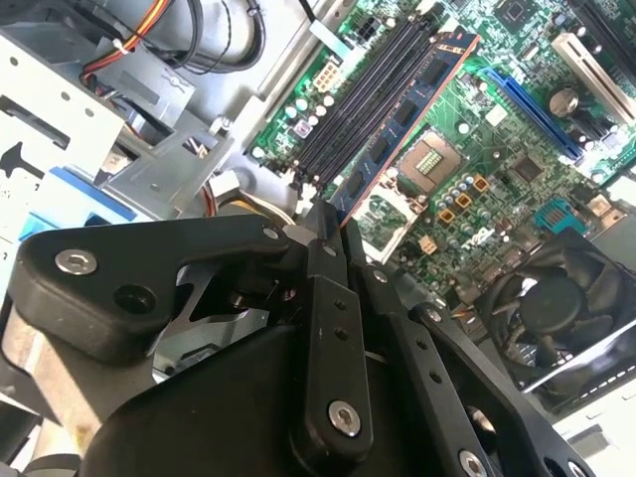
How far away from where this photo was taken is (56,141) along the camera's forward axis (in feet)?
0.548

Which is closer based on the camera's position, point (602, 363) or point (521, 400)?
point (521, 400)

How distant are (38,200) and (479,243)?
1.061 ft

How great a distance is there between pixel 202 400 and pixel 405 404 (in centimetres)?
3.9

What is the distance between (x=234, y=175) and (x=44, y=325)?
0.248m

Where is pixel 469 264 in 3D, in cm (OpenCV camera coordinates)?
(14.0, 2.5, 36.1)

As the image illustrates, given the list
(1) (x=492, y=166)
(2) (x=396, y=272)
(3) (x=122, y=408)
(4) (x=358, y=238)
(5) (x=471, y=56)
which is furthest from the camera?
(2) (x=396, y=272)

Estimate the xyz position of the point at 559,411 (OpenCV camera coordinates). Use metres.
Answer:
(0.146, 0.105, 0.233)

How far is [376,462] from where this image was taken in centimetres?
6.4

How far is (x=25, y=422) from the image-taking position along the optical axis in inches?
20.03

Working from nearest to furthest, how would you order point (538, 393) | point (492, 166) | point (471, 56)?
1. point (538, 393)
2. point (471, 56)
3. point (492, 166)

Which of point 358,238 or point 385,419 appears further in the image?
point 358,238

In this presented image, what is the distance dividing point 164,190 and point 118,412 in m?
0.167

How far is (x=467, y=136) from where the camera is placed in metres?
0.305

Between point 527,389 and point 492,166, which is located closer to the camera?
point 527,389

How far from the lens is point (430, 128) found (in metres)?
0.300

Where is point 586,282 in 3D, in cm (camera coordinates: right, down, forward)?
(17.3, 2.9, 25.0)

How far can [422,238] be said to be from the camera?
13.66 inches

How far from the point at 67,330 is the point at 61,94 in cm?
13.2

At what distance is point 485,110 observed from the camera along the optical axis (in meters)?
0.295

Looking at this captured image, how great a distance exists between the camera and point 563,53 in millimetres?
267

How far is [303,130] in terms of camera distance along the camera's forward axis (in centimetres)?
29.8
